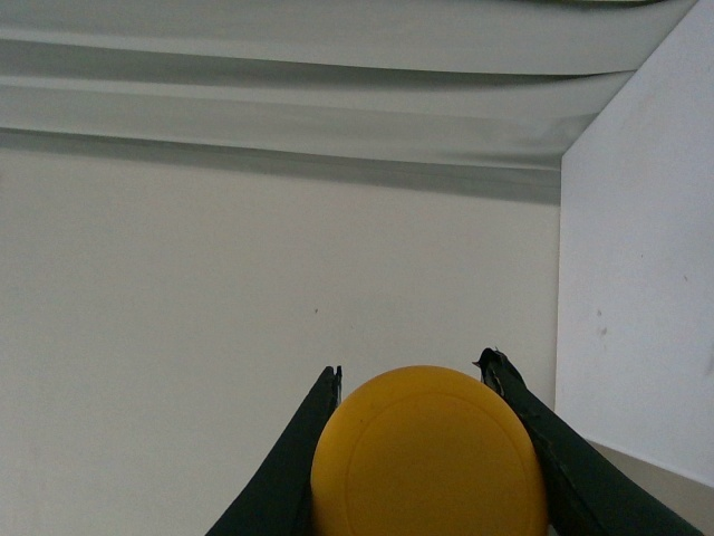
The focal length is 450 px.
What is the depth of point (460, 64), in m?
0.53
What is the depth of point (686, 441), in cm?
42.4
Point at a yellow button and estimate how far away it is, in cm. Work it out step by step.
Pixel: (425, 455)
Opposite edges: (316, 451), (533, 451)
Apparent span = 533 − 316 = 217 px
Real span ≈ 3.5 cm
Distance from the camera = focal length × real span ÷ apparent span = 450 × 3.5 ÷ 217 = 7.3 cm
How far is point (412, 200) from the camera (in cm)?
82.3
